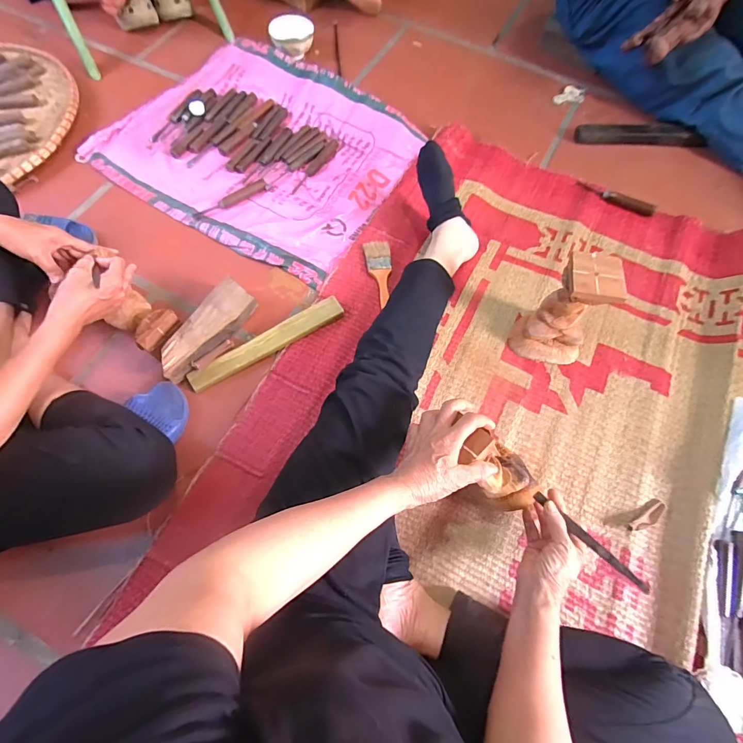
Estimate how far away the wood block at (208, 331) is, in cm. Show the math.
Edge pixels: (163, 373), (246, 290)
True size parallel to the image plane ≈ 20.0 cm
Size in pixels = √((246 - 163)² + (373 - 290)²) = 117 px
Focal length ≈ 400 px
Depth = focal length × true size / size in pixels = 400 × 20.0 / 117 = 68.4 cm
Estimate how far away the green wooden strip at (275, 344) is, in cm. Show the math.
Edge pixels: (190, 386), (340, 303)
True size parallel to the image plane ≈ 30.0 cm
Size in pixels = √((340 - 190)² + (386 - 303)²) = 171 px
Depth = focal length × true size / size in pixels = 400 × 30.0 / 171 = 70.2 cm
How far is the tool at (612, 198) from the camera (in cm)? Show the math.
Edge pixels: (577, 184), (656, 210)
True size parallel to the image plane ≈ 17.9 cm
Size in pixels = √((656 - 577)² + (210 - 184)²) = 83 px
Depth = focal length × true size / size in pixels = 400 × 17.9 / 83 = 86.3 cm
